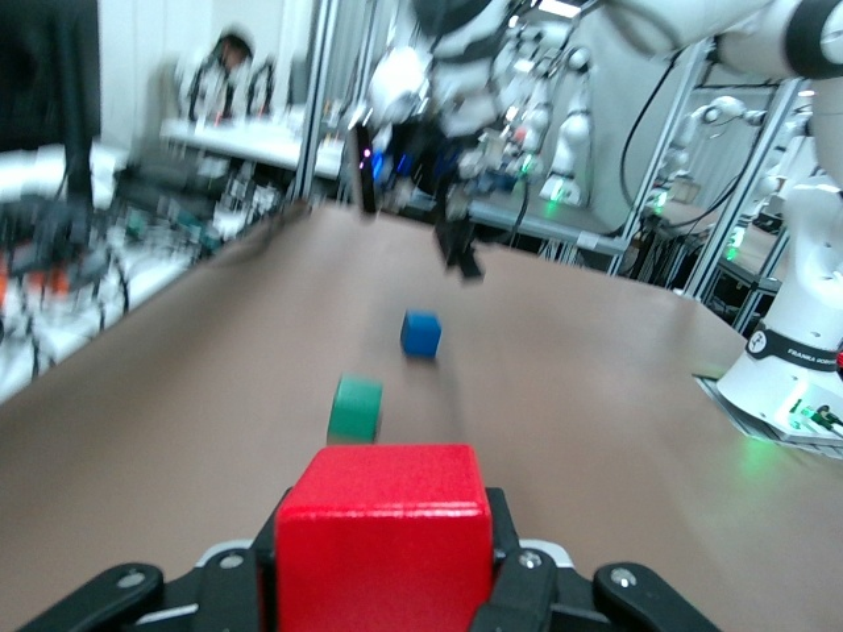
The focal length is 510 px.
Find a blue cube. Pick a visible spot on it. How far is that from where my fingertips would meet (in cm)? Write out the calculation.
Where the fingertips would meet: pixel (393, 514), depth ≈ 16.4 cm
Blue cube: pixel (419, 332), depth ≈ 76.3 cm
Forward = object depth − fingertip depth = 76.3 − 16.4 = 59.9 cm
Right of the fingertips ≈ 0.1 cm
Down from the fingertips ≈ -4.7 cm
Distance = √(forward² + right² + down²) = √(59.9² + 0.1² + (-4.7)²) = 60.1 cm
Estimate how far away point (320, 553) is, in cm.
11.3
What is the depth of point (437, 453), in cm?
14.7
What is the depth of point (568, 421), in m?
0.710
